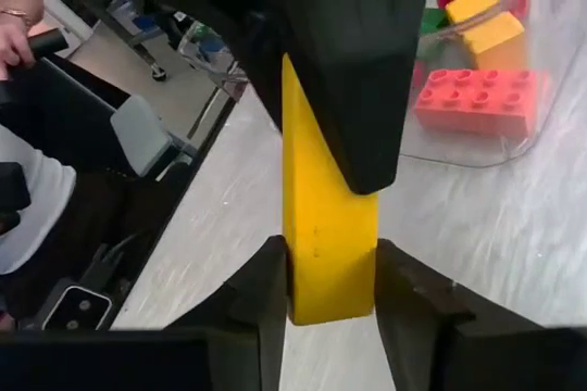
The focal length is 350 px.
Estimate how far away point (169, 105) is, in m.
3.177
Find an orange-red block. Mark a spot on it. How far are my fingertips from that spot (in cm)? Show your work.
Where the fingertips would meet: at (325, 255), depth ≈ 10.9 cm
Orange-red block: at (478, 102), depth ≈ 19.7 cm
Ahead = object depth − fingertip depth = 19.7 − 10.9 = 8.8 cm
Right of the fingertips ≈ 9.5 cm
Down from the fingertips ≈ -7.1 cm
Total distance = √(ahead² + right² + down²) = √(8.8² + 9.5² + (-7.1)²) = 14.8 cm
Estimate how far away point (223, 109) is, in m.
0.426
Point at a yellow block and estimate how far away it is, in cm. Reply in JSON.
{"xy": [331, 216], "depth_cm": 9.6}
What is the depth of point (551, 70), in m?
0.216
